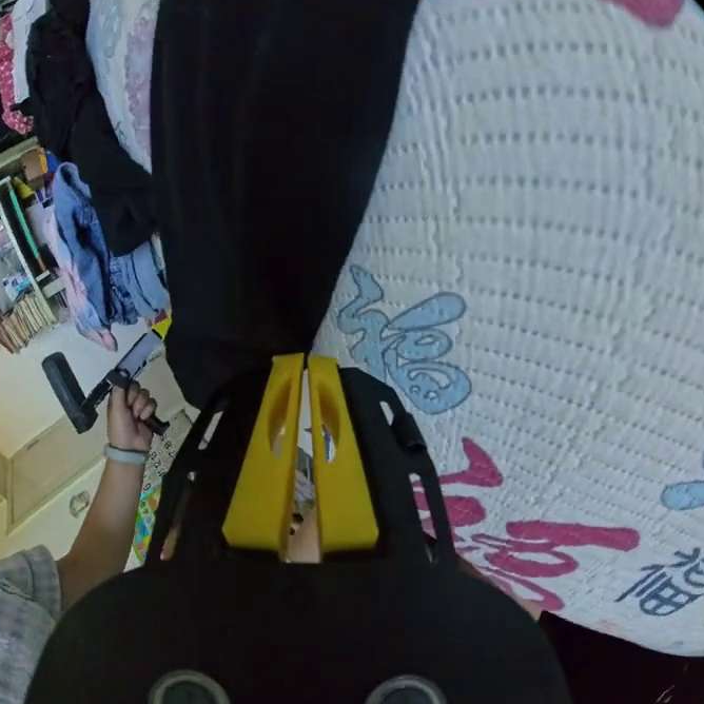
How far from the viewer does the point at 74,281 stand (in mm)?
263

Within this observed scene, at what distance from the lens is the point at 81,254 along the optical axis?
251 mm

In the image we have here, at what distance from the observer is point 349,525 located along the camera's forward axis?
0.203 feet

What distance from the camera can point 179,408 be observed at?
1.76 m
